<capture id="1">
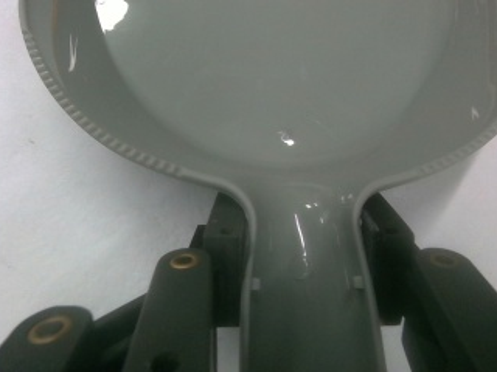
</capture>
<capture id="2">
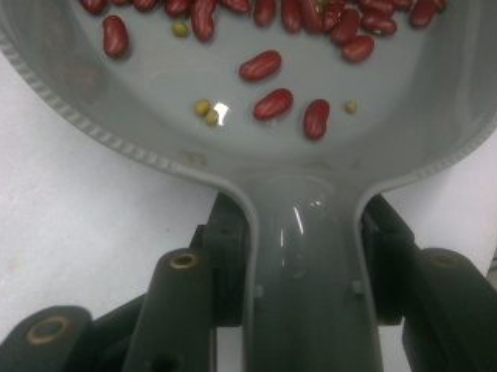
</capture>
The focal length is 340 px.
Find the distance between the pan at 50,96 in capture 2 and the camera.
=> Roughly 6.9 centimeters
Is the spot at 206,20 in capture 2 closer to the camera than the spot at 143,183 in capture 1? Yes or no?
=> Yes
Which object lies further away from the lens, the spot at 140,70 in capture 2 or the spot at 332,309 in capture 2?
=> The spot at 140,70 in capture 2
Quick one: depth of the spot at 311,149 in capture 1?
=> Roughly 11.8 centimeters
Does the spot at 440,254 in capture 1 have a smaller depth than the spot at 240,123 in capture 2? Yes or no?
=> Yes
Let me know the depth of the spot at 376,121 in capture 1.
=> Roughly 12.3 centimeters
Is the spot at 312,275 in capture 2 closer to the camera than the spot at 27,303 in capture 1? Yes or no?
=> Yes
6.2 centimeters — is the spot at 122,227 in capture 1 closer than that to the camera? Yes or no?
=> No
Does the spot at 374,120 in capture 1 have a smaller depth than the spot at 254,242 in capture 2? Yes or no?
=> No
